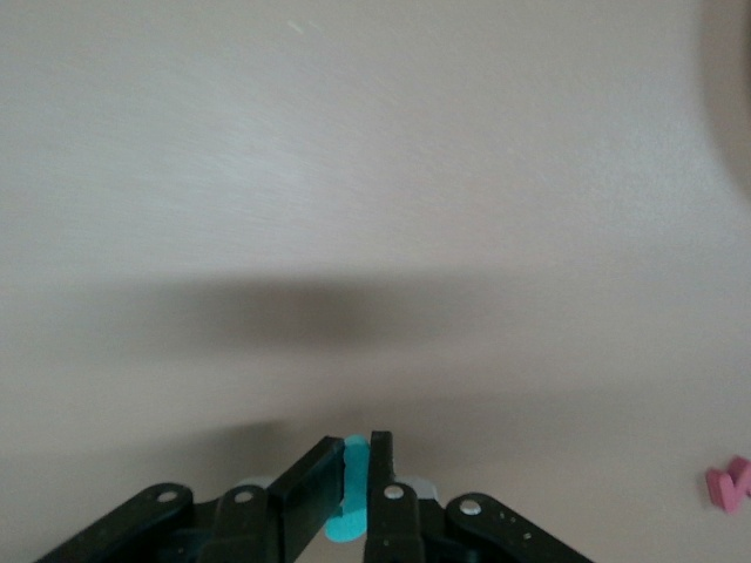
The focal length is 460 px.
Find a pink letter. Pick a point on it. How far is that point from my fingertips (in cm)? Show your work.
Where the fingertips would meet: pixel (350, 458), depth ≈ 16.4 cm
Pink letter: pixel (730, 483), depth ≈ 23.2 cm
Forward = object depth - fingertip depth = 23.2 - 16.4 = 6.8 cm
Right of the fingertips ≈ 19.1 cm
Down from the fingertips ≈ 3.9 cm
Straight-line distance = sqrt(forward^2 + right^2 + down^2) = sqrt(6.8^2 + 19.1^2 + 3.9^2) = 20.6 cm
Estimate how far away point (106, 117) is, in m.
0.164
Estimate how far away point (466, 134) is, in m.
0.193
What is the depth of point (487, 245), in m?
0.200
